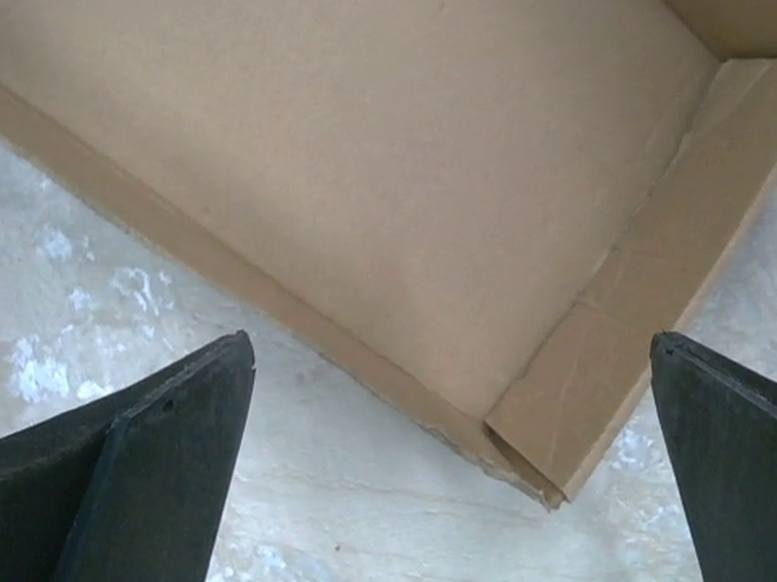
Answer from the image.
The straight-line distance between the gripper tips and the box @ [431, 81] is 14.9 centimetres.
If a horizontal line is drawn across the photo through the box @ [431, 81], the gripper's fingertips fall below it.
